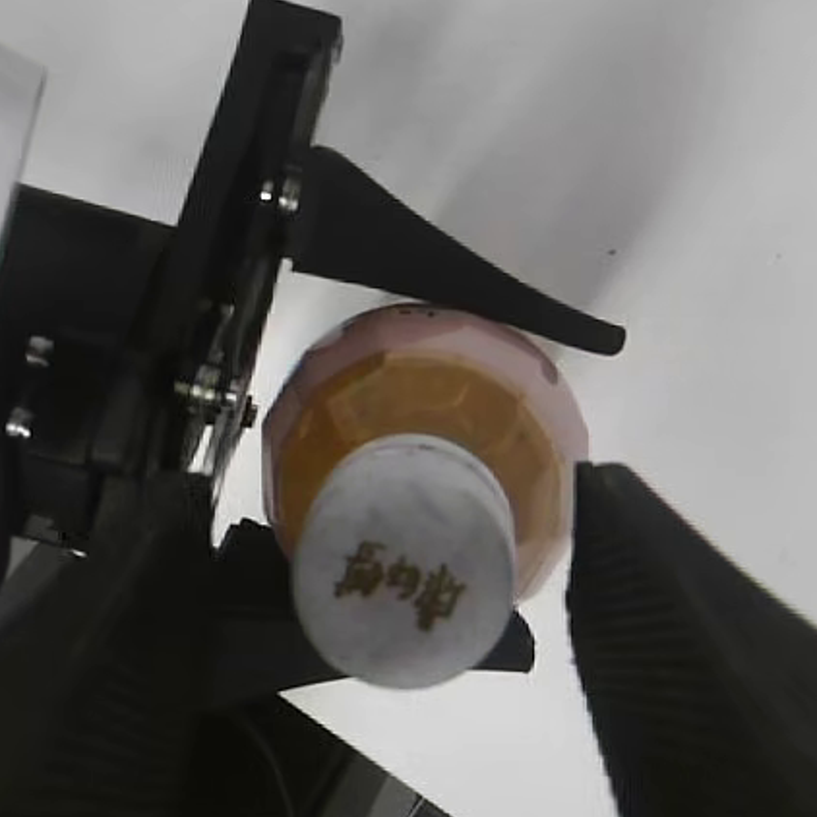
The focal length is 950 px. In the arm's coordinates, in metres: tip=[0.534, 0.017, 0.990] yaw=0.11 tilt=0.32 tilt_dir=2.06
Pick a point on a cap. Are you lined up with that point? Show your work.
Cap: at (403, 564)
Spot straight below the gripper: (394, 538)
Offset right in the picture ≈ 0.001 m
Offset up in the picture ≈ -0.003 m
Picture right, in the arm's axes = (cos(yaw), sin(yaw)) = (cos(0.11), sin(0.11)) = (0.994, 0.110)
Picture up, in the arm's axes = (-sin(yaw), cos(yaw)) = (-0.110, 0.994)
Move = offset right × picture right + offset up × picture up = 0.001 × (0.994, 0.110) + (-0.003) × (-0.110, 0.994) = (0.001, -0.003) m
Goal = tip + move = (0.534, 0.017) + (0.001, -0.003) = (0.535, 0.014) m
Distance to move = √(0.001² + (-0.003)²) = 0.003 m
Lined up (within 0.02 m)? 0.003 < 0.02, so yes
